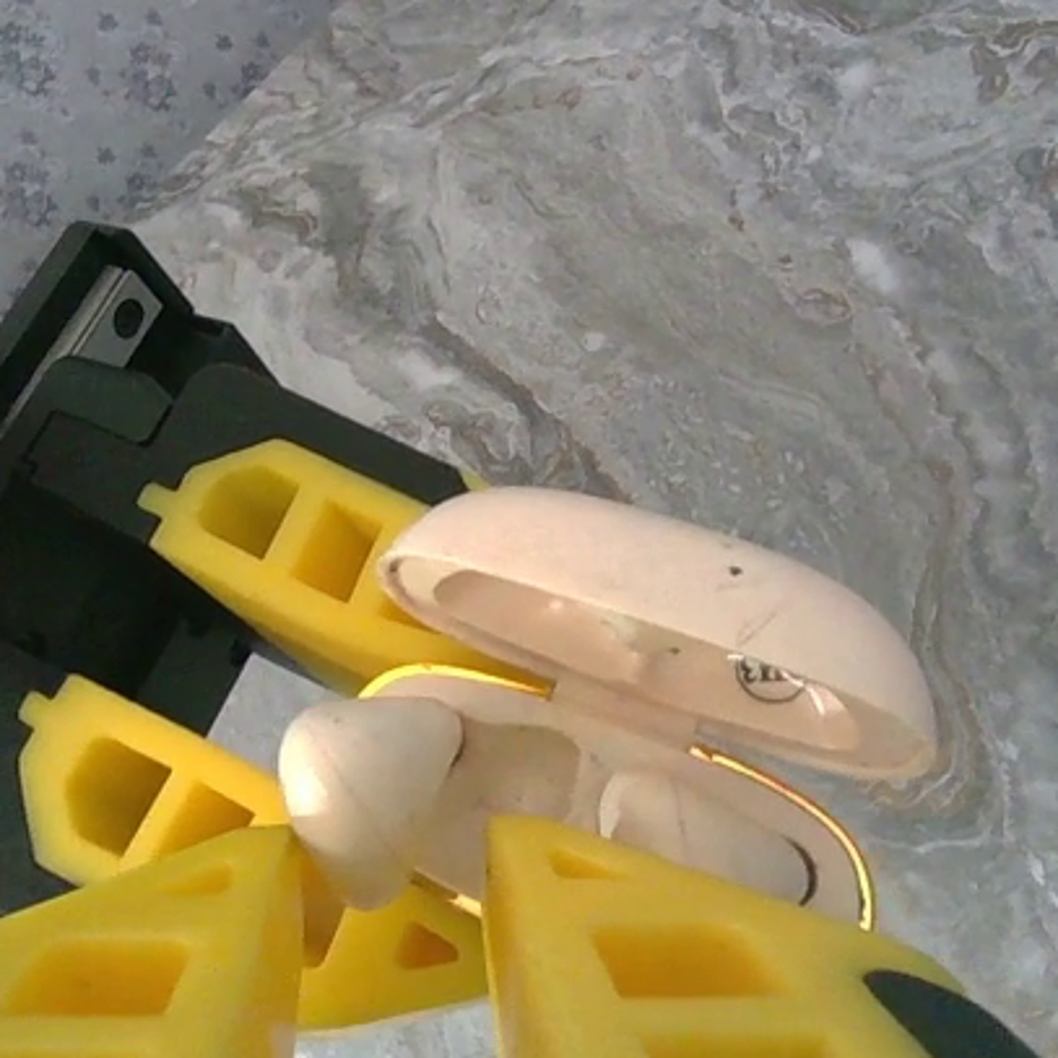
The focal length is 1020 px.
To drag the earbud @ (365, 762) toward the middle of the image, which side of it do you hold, right or left?
Right
If the earbud @ (365, 762) were slid straight toward the lid, would it move left or right across the image?
Right
